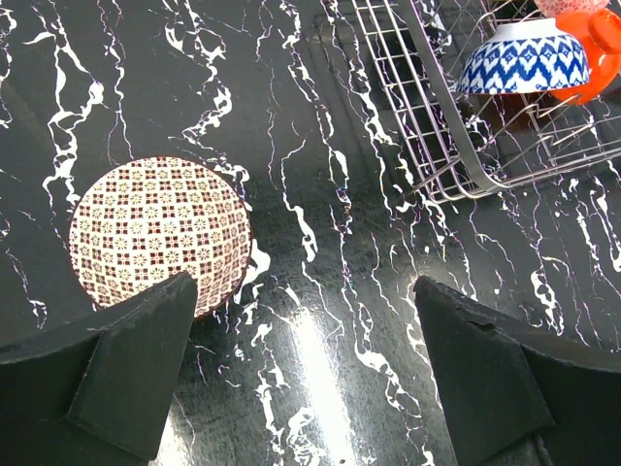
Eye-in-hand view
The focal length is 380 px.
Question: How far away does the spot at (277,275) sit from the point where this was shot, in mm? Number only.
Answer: 330

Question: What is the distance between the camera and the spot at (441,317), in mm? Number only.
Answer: 121

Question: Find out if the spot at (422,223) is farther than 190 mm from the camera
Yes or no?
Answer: Yes

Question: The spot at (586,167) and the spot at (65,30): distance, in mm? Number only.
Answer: 588

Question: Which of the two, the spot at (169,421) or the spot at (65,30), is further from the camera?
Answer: spot at (65,30)

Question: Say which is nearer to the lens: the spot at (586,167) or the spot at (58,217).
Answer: spot at (58,217)

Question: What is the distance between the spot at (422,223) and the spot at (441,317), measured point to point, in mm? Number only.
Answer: 276

